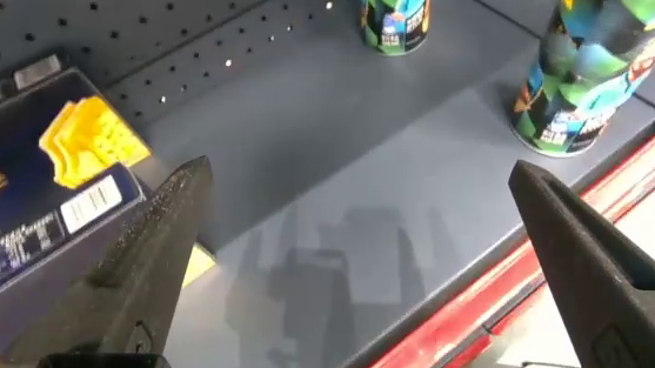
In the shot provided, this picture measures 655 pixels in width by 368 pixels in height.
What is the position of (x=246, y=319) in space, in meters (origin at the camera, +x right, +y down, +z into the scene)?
(-0.052, 0.088, 0.252)

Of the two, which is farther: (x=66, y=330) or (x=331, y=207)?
(x=331, y=207)

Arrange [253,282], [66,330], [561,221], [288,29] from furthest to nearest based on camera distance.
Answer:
1. [288,29]
2. [253,282]
3. [561,221]
4. [66,330]

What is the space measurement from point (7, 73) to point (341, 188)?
0.239 metres

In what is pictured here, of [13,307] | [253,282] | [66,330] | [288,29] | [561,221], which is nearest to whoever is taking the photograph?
[66,330]

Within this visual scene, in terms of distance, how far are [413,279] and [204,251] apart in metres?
0.140

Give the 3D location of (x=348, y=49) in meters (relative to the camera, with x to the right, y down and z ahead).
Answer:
(0.021, -0.125, 0.364)

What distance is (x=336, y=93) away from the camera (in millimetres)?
340

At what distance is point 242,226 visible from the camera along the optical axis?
0.286m

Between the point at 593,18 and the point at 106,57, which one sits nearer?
the point at 593,18

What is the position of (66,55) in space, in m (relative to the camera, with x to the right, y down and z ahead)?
(-0.182, -0.090, 0.274)

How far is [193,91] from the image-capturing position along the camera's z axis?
34.9cm

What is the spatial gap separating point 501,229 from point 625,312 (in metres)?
0.201

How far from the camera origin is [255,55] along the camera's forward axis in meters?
0.365

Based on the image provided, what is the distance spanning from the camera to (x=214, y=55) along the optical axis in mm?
341

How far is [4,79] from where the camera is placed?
261mm

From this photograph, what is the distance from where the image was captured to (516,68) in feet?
1.102

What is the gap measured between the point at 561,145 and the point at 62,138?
350mm

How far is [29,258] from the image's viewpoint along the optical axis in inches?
7.13

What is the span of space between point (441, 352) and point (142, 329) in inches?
8.86

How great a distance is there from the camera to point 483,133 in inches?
11.99
